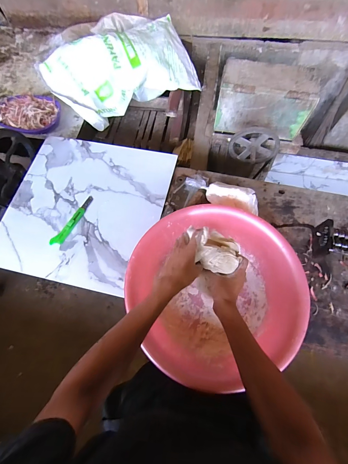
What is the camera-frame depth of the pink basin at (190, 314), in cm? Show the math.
Edges: (216, 205), (216, 393)
Physical size across the view ~ 47.6 cm
Size in the image = 393 - 205 = 188 px
Focal length ~ 240 px
Depth = focal length * physical size / size in the image = 240 * 47.6 / 188 = 60.8 cm
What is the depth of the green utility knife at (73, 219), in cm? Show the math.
Edges: (92, 198), (50, 245)
Physical size across the view ~ 19.7 cm
Size in the image = sqrt((92 - 50)**2 + (245 - 198)**2) = 63 px
Depth = focal length * physical size / size in the image = 240 * 19.7 / 63 = 75.0 cm
